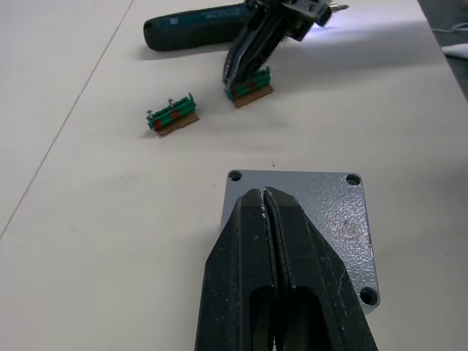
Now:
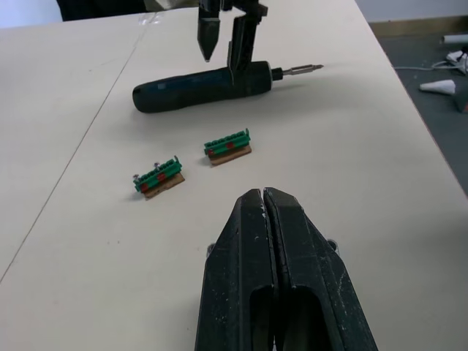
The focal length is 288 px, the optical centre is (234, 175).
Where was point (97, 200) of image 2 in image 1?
[108, 136]
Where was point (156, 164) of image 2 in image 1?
[170, 101]
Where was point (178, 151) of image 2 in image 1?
[193, 89]
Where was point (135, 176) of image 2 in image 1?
[149, 112]
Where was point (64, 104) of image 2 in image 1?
[69, 37]
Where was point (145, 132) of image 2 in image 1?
[157, 69]
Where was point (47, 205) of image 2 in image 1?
[56, 138]
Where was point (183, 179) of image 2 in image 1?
[198, 118]
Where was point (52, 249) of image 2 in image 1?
[63, 182]
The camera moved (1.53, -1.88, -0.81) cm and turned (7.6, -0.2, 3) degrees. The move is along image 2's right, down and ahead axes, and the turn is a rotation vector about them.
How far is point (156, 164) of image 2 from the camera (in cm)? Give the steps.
In image 1: (170, 101)
Lens distortion: small
Corrected for the turn = (170, 101) rotated by (-7.6, 0.2, -3) degrees = (170, 144)
Parallax in y = 144 - 164 = -20 px
Pixels from centre = 144 - 175 = -31 px
Depth = (focal length * move down - pixels from centre * move ahead) / parallax = (288 * (-1.88) - (-31) * (-0.81)) / (-20) = (-541.44 - 25.11) / (-20) = -566.55 / (-20) = 28.3 cm
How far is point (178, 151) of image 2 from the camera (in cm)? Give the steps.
In image 1: (193, 89)
Lens distortion: small
Corrected for the turn = (193, 89) rotated by (-7.6, 0.2, -3) degrees = (192, 131)
Parallax in y = 131 - 151 = -20 px
Pixels from centre = 131 - 175 = -44 px
Depth = (focal length * move down - pixels from centre * move ahead) / parallax = (288 * (-1.88) - (-44) * (-0.81)) / (-20) = (-541.44 - 35.64) / (-20) = -577.08 / (-20) = 28.9 cm
